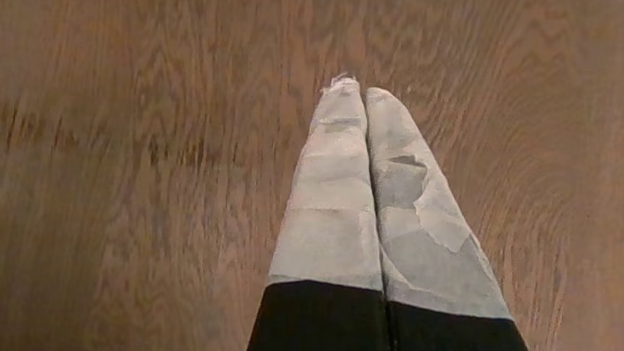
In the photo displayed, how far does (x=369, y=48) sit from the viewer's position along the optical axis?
0.65 metres

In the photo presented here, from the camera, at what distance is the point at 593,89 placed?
65.4cm

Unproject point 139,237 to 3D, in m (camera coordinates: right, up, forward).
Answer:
(-0.197, -0.071, 0.626)

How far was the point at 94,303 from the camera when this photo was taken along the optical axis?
621 millimetres

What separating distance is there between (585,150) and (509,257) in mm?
160

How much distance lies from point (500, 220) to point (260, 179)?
0.28 m

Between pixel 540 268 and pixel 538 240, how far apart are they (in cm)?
3.2

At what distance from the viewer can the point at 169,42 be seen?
2.089 feet

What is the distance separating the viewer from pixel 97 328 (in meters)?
0.62

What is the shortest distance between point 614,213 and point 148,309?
1.814ft

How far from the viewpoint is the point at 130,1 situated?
0.64m

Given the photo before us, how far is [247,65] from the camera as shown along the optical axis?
639 millimetres

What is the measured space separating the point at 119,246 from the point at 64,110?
172 mm

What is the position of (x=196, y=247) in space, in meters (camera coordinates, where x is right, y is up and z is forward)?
(-0.132, -0.081, 0.628)

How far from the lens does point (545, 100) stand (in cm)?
65.1

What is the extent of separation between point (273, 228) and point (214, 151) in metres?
0.11

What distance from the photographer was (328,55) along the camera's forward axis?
643 mm

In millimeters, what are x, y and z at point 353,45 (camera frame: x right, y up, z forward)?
(49, 156, 644)
